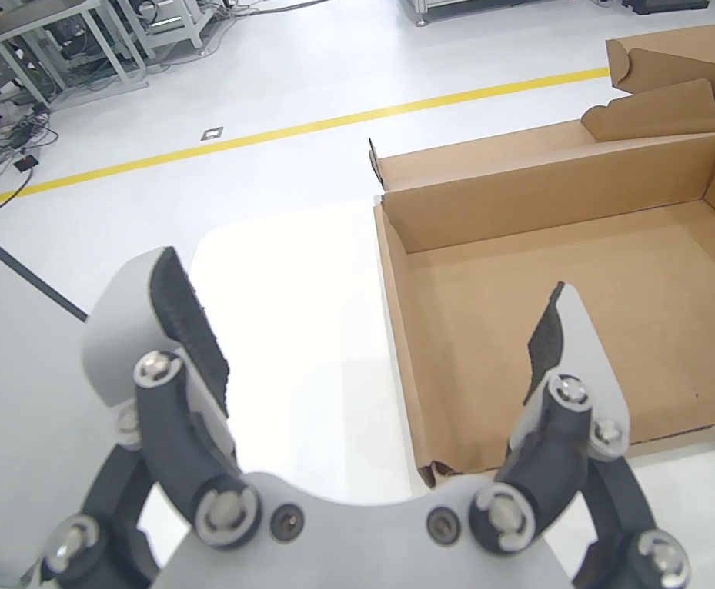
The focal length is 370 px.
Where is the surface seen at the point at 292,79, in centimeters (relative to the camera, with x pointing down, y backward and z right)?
(-131.3, -213.1, -39.6)

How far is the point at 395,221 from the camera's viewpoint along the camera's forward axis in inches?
13.11

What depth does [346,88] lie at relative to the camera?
1.950m

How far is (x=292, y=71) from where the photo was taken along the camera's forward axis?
2.195 metres

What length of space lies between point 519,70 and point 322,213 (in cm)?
192.7

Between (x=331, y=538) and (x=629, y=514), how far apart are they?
0.059 m

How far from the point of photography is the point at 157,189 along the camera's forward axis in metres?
1.677

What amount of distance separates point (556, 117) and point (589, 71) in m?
0.473

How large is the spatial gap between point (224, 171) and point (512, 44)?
1.753 meters

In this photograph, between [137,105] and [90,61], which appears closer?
[137,105]

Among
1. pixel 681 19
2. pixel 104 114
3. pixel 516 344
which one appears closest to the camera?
pixel 516 344

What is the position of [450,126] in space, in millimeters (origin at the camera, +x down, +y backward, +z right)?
(-751, -1583, 417)

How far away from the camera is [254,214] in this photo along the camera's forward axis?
1.440m

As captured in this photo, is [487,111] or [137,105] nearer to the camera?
[487,111]

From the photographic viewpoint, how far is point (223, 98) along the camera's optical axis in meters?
2.139

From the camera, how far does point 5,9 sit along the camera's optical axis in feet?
7.469

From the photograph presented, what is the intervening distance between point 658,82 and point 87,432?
846 mm

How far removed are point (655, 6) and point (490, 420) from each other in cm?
301.1

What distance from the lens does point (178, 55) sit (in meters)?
2.679

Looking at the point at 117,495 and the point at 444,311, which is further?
the point at 444,311

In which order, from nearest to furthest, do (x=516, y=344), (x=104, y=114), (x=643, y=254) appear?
(x=516, y=344) → (x=643, y=254) → (x=104, y=114)

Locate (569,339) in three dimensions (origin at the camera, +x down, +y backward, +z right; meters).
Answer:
(0.012, -0.096, 0.055)

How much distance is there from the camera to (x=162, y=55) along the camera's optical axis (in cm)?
268.8
